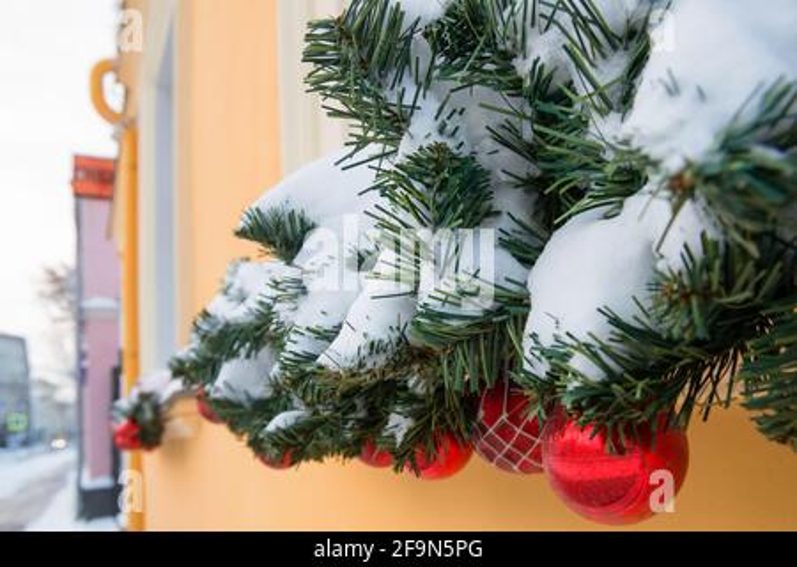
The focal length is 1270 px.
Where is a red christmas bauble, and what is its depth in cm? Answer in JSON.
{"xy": [613, 472], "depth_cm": 70.7}
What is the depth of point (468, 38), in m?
0.712
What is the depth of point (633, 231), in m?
0.673
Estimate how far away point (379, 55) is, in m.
0.708
